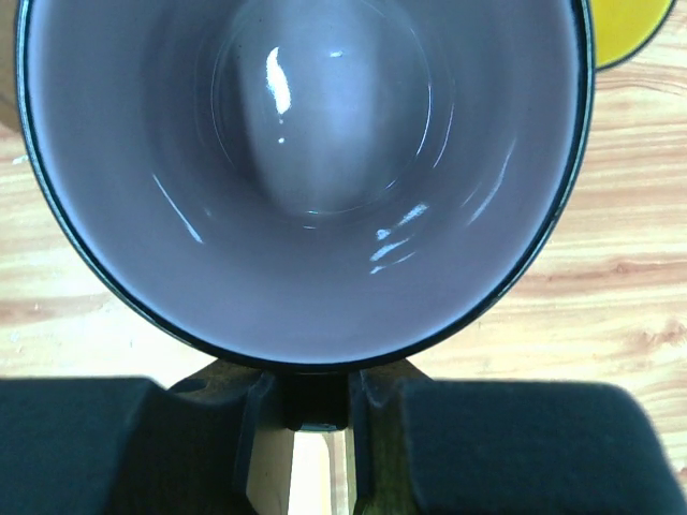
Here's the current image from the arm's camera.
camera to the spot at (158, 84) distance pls 10 cm
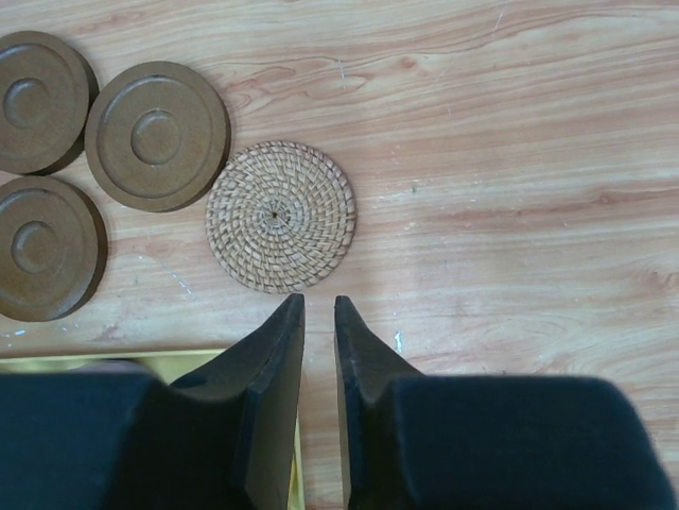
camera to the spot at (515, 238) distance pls 27 cm
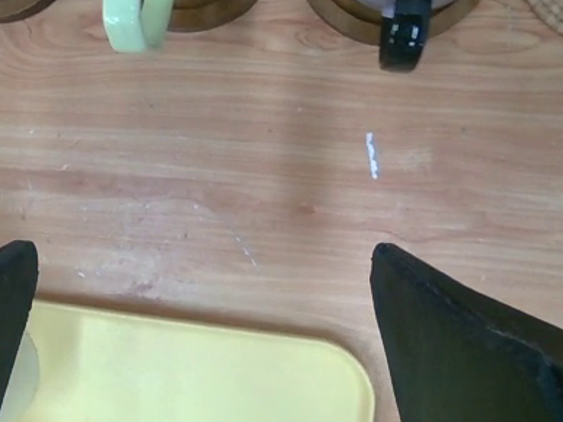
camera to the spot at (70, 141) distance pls 33 cm
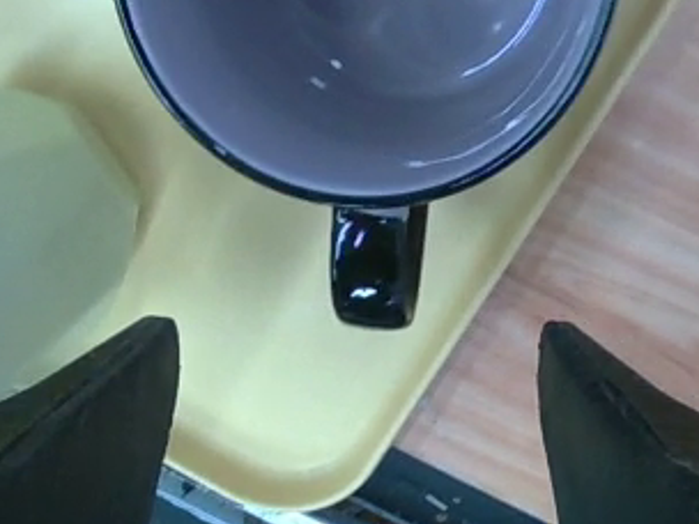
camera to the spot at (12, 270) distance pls 18 cm
